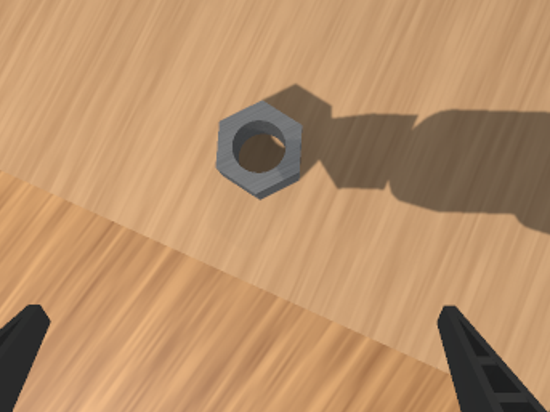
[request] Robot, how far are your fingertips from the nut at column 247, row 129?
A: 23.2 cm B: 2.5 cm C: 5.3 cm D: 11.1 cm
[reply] D: 11.1 cm
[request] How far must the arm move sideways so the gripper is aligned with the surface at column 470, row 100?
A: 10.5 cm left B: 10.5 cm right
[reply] B: 10.5 cm right
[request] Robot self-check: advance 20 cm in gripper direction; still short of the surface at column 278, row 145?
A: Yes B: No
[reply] B: No
